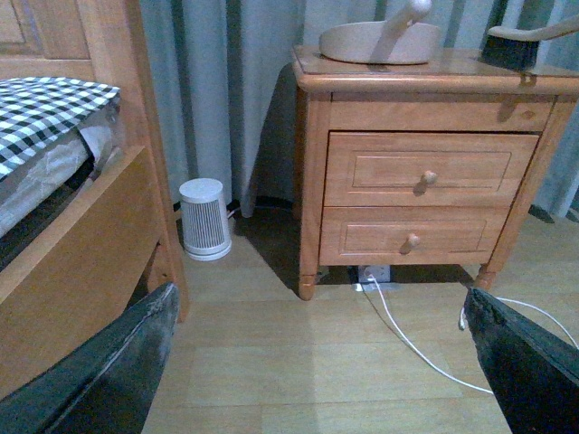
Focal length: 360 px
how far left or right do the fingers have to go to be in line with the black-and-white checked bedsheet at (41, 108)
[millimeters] About 276 mm to the left.
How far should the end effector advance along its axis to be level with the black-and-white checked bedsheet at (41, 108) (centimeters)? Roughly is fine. Close to 32 cm.
